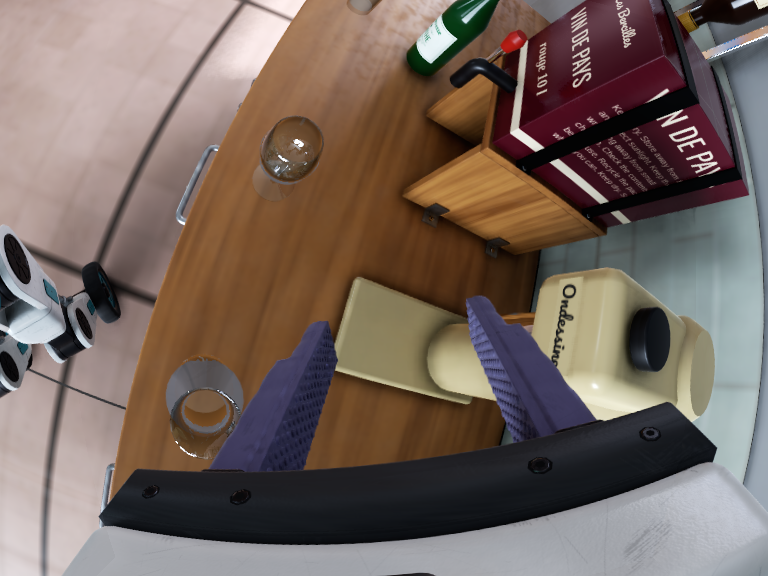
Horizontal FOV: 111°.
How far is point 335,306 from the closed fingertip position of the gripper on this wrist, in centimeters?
37.3

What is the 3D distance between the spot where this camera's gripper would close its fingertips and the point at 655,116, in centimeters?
33.7

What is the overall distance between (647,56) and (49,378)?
5.542 feet

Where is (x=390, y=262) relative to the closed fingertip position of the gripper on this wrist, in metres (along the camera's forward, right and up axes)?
(0.411, 0.002, 0.062)

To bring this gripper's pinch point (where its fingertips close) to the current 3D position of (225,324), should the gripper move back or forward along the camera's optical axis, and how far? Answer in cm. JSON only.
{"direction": "forward", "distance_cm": 29.3}

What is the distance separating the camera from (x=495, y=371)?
0.139 meters

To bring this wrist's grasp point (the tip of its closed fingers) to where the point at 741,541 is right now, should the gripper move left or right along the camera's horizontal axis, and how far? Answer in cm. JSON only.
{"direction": "right", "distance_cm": 4.3}

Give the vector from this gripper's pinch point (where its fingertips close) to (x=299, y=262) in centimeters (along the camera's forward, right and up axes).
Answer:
(34.7, -12.8, 5.8)

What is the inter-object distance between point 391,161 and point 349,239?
0.158 metres

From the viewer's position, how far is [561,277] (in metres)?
0.274

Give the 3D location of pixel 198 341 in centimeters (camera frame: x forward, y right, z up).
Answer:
(48.2, -24.4, -7.0)

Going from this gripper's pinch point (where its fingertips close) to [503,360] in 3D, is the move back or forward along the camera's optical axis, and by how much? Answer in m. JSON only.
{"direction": "back", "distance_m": 0.077}

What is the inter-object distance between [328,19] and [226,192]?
1.272 ft

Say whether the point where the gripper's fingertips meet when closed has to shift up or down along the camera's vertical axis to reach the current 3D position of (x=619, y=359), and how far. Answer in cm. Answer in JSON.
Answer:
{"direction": "down", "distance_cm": 2.3}

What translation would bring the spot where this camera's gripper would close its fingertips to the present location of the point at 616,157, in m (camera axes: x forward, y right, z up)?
(0.183, 0.261, 0.174)

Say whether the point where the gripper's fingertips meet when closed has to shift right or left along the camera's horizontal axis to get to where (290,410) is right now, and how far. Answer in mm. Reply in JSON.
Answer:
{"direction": "left", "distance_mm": 40}

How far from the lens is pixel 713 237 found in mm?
436

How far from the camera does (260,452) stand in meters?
0.101

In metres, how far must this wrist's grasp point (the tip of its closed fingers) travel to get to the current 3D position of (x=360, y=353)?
0.364

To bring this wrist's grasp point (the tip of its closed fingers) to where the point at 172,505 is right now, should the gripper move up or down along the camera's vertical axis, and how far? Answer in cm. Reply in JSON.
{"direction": "down", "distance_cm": 2.3}
